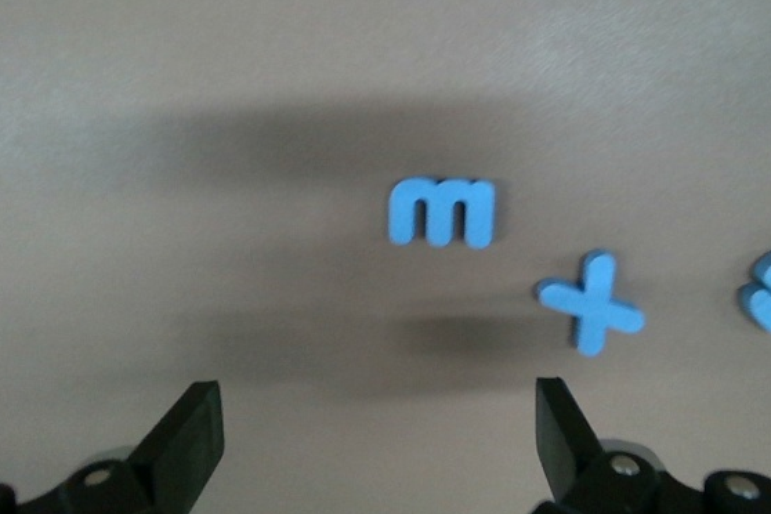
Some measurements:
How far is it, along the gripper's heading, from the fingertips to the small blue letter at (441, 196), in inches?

approx. 1.2 in

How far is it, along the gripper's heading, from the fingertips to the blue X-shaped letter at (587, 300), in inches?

approx. 1.1 in

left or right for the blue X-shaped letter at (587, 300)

right

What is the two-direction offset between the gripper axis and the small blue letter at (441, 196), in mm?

right 20 mm and up 55 mm

